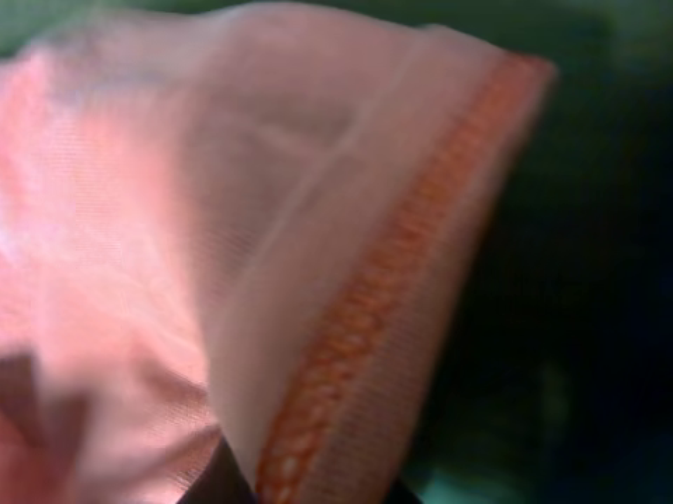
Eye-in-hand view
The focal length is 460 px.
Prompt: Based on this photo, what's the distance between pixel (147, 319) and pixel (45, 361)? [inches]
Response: 1.8 inches

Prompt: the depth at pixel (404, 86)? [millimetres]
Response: 105 millimetres

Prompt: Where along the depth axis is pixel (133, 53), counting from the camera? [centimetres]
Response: 12.3 centimetres

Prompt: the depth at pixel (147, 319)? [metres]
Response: 0.128 metres

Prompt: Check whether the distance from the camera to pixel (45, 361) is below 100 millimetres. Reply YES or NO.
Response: NO

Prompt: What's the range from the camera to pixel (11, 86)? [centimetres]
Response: 13.1 centimetres

